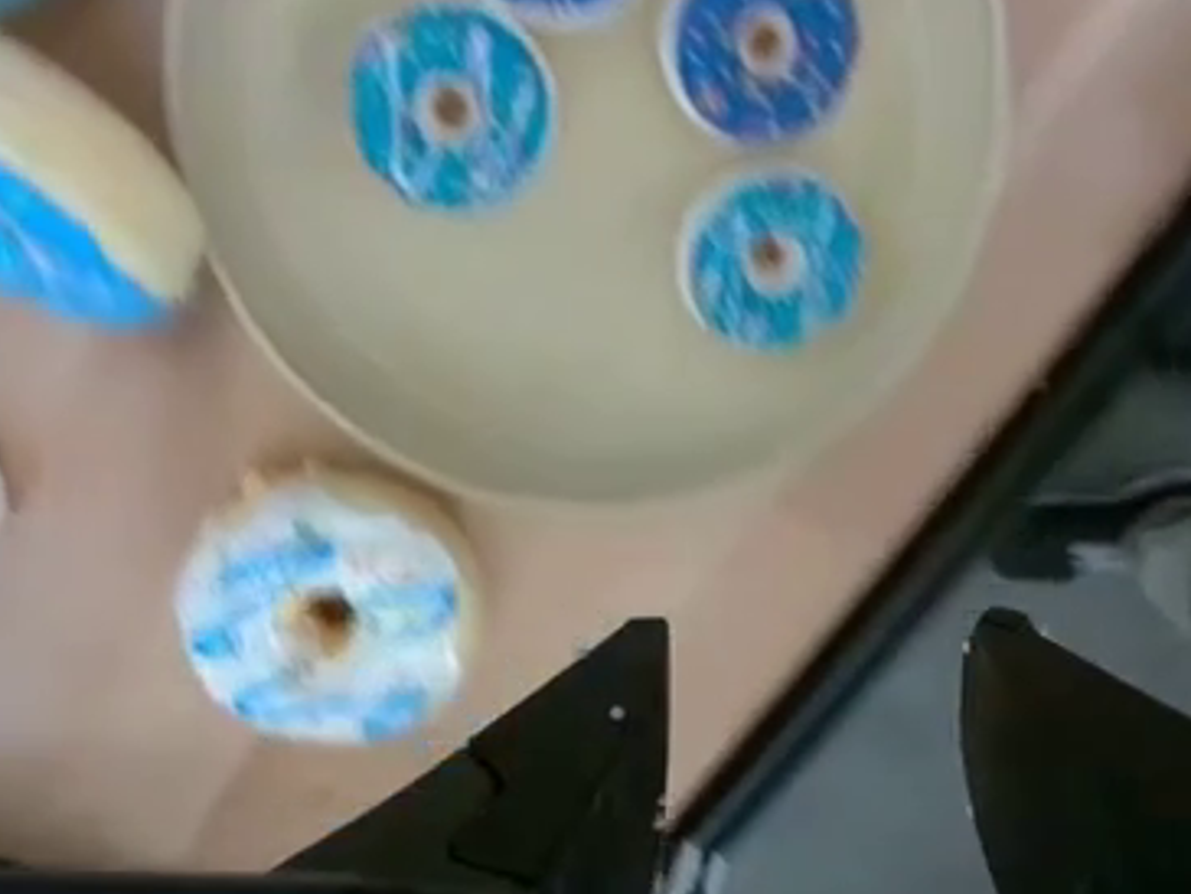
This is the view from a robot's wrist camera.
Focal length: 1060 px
**Which side of the blue sprinkled donut near [758, 27], left or right in the camera view, faces away from the blue-and-cream donut near [455, 92]?**
Right.

**Tap the white blue-striped donut near [324, 592] on its side farthest from the blue sprinkled donut near [758, 27]. Does it scoot left or right as the camera sees it?**
Right.

**A graduated filter darkens the photo progressively toward its top edge. Which of the white blue-striped donut near [324, 592] or the blue sprinkled donut near [758, 27] gets darkened more?**
The blue sprinkled donut.

